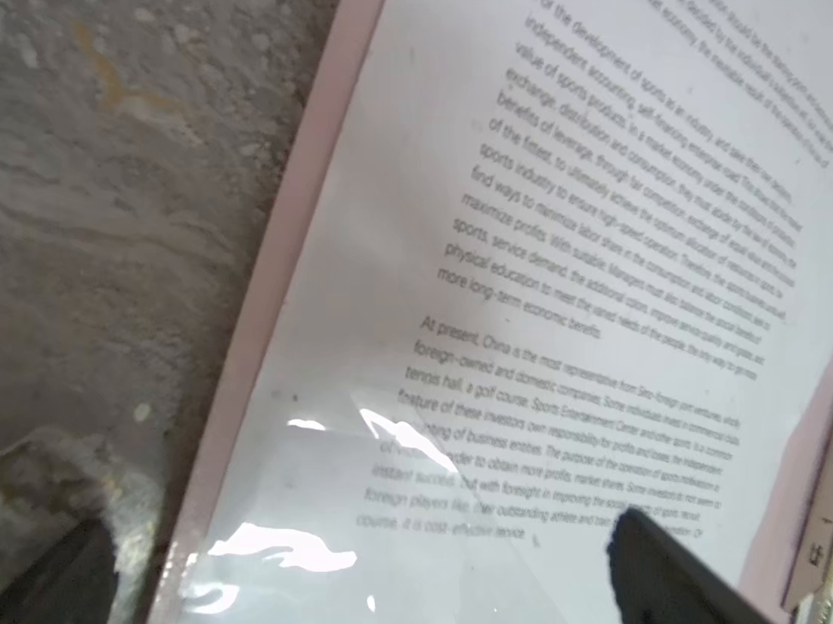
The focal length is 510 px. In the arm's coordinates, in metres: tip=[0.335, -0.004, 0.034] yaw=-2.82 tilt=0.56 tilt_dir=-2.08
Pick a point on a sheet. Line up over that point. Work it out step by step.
Sheet: pixel (633, 152)
Spot straight below the gripper: (312, 484)
Gap right in the image ≈ 0.095 m
Gap up in the image ≈ 0.072 m
Image right, in the arm's axes = (cos(yaw), sin(yaw)) = (cos(-2.82), sin(-2.82)) = (-0.949, -0.316)
Image up, in the arm's axes = (-sin(yaw), cos(yaw)) = (0.316, -0.949)
Move = gap right × image right + gap up × image up = 0.095 × (-0.949, -0.316) + 0.072 × (0.316, -0.949) = (-0.067, -0.098) m
Target = tip + move = (0.335, -0.004) + (-0.067, -0.098) = (0.268, -0.102) m
Distance to move = √((-0.067)² + (-0.098)²) = 0.119 m
Lined up before moving (within 0.02 m)? 0.119 ≥ 0.02, so no
